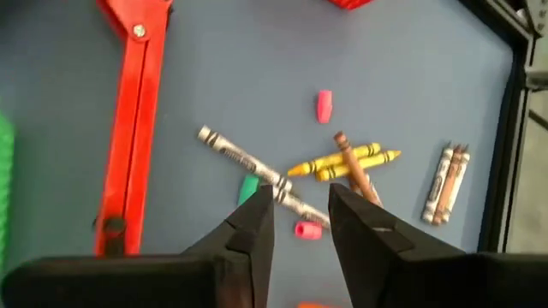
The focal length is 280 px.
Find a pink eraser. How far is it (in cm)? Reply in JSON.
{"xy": [308, 228], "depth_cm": 20.9}
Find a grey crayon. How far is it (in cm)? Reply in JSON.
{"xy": [258, 167], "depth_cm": 20.1}
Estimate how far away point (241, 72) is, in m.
0.21
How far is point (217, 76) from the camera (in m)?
0.20
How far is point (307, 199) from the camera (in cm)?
22.2
